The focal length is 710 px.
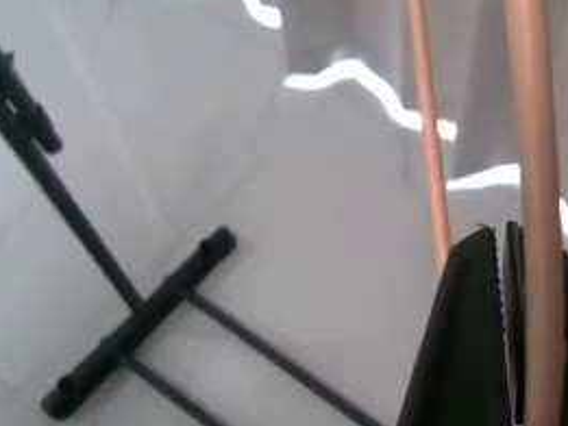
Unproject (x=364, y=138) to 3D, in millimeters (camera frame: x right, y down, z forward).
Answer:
(158, -145, 1373)

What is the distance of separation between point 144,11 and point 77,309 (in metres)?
0.672

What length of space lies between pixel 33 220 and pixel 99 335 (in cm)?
26.1

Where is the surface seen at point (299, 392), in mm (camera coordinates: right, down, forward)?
(26, 289, 1143)

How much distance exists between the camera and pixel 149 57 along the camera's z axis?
5.022 feet

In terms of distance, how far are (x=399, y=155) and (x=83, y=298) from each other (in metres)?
0.608

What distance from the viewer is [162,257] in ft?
4.257

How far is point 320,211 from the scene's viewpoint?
1.309 m

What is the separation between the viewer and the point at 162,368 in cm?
119.4

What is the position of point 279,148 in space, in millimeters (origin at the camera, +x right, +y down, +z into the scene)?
(-1, -121, 1387)

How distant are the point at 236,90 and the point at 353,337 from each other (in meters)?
0.570

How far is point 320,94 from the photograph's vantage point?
1.434 m

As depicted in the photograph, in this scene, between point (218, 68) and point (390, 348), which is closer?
point (390, 348)

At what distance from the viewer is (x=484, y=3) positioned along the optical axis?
1.007 meters

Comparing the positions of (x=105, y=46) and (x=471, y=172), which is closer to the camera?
(x=471, y=172)

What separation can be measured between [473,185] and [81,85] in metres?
0.788

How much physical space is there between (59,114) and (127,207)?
258 mm

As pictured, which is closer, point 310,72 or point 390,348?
point 390,348

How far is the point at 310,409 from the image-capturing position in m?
1.125

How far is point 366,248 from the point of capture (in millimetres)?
1262

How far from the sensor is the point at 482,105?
1.166 m
